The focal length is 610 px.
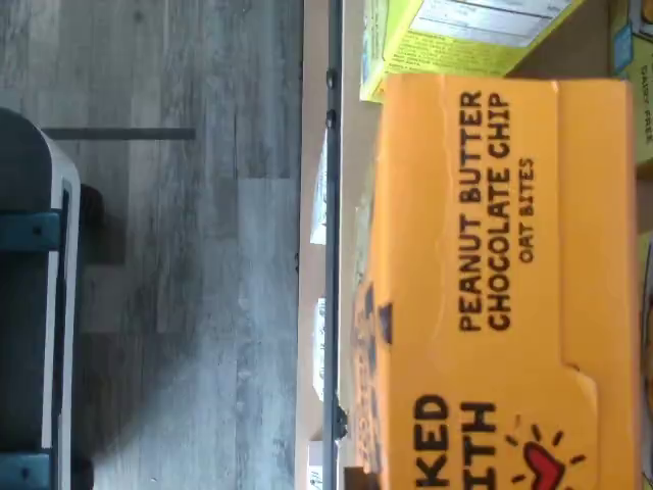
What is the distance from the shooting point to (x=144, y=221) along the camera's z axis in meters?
0.987

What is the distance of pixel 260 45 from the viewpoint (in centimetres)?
104.3

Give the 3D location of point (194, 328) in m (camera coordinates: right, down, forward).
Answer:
(-0.222, 0.114, 0.972)

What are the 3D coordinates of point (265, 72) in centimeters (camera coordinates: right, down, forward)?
(-11.7, -30.8, 103.7)

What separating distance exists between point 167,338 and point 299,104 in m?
0.439

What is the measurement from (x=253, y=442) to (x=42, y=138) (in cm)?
54.2

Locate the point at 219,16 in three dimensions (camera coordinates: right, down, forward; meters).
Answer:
(-0.194, -0.403, 1.043)

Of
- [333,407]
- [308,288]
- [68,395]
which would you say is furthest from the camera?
[308,288]

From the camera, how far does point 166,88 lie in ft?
3.343

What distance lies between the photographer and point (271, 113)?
1029 mm

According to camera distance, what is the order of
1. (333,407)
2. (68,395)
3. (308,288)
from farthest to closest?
(308,288), (68,395), (333,407)

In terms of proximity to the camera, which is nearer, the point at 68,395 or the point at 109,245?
the point at 68,395

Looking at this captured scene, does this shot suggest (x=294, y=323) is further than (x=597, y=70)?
Yes

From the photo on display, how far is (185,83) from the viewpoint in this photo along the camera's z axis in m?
1.023

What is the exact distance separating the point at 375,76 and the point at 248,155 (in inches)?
31.11

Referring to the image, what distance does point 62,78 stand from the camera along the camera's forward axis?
1.007 m

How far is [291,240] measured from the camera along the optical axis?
1004 mm

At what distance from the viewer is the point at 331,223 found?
0.294 m

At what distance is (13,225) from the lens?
0.621m

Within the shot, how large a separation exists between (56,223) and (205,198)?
1.273 ft

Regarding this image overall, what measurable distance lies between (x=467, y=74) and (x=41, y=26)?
0.994 m

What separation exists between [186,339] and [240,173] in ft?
0.924

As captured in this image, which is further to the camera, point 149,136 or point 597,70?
point 149,136
